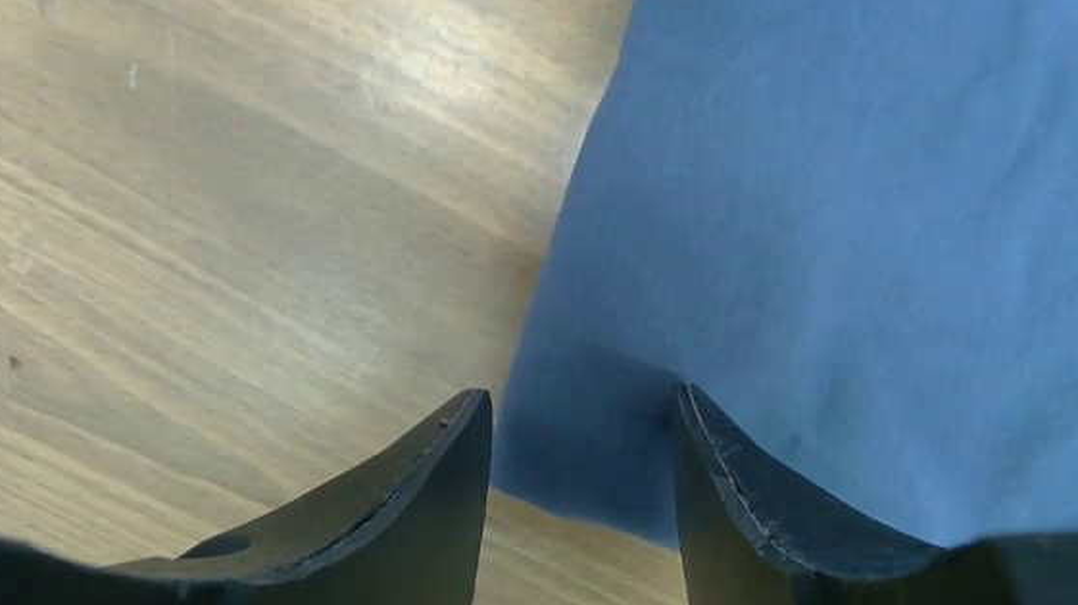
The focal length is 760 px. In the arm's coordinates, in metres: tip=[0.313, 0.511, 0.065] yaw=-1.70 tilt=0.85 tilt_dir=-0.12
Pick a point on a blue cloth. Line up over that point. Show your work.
Blue cloth: at (894, 191)
Going straight down, the gripper lands at: (581, 397)
Offset right in the image ≈ 0.065 m
Offset up in the image ≈ 0.043 m
Image right, in the arm's axes = (cos(yaw), sin(yaw)) = (cos(-1.70), sin(-1.70)) = (-0.129, -0.992)
Image up, in the arm's axes = (-sin(yaw), cos(yaw)) = (0.992, -0.129)
Move = offset right × image right + offset up × image up = 0.065 × (-0.129, -0.992) + 0.043 × (0.992, -0.129) = (0.034, -0.070) m
New position = tip + move = (0.313, 0.511) + (0.034, -0.070) = (0.347, 0.441) m
Distance to move = √(0.034² + (-0.070)²) = 0.078 m
Already lined up (within 0.02 m)? 0.078 ≥ 0.02, so no
